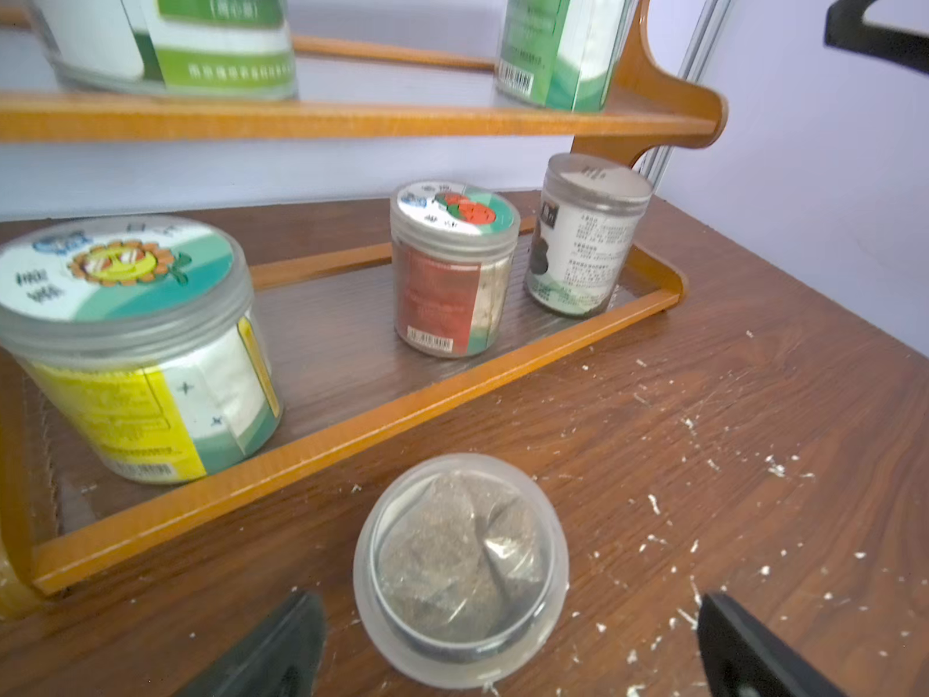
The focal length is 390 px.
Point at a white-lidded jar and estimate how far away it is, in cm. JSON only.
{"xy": [594, 192], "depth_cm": 28.4}
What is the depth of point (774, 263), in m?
0.623
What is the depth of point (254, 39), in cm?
14.5
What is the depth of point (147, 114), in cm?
12.2
